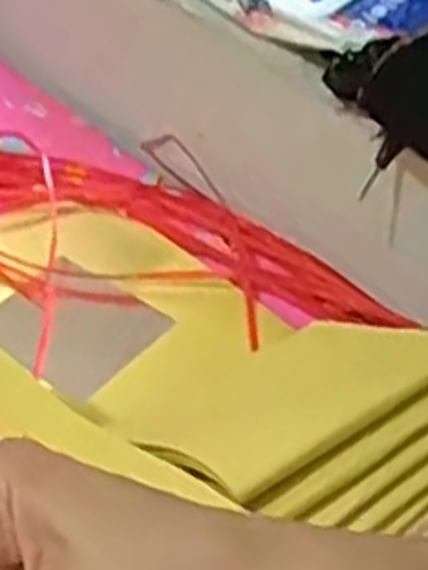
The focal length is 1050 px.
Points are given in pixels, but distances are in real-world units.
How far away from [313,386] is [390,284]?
0.10m

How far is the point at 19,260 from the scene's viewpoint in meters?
0.71

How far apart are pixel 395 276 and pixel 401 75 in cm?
12.7

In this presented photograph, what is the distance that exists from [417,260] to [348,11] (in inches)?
6.30

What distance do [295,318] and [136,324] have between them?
105 mm

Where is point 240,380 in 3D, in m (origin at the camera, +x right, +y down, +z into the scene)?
(0.017, 0.060, 0.655)

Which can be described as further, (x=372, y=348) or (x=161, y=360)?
(x=161, y=360)

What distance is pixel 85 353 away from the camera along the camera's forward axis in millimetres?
695

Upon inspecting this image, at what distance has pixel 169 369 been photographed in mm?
695

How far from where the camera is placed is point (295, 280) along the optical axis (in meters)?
0.69

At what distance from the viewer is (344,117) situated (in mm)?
633

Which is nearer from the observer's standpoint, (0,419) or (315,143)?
(0,419)

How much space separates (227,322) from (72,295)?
0.350ft

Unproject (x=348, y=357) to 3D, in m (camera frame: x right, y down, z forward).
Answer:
(0.074, 0.040, 0.579)

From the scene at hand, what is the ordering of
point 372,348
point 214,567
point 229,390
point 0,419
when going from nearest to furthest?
point 214,567, point 0,419, point 372,348, point 229,390

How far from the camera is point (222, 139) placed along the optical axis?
75.1cm

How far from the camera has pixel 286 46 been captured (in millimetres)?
652

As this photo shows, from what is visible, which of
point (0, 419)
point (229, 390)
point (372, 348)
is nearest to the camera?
point (0, 419)

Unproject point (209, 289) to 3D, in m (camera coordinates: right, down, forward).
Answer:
(-0.003, 0.004, 0.695)

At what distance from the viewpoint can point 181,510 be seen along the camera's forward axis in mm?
280

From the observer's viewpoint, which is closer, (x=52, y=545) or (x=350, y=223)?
(x=52, y=545)

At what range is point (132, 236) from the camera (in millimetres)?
741
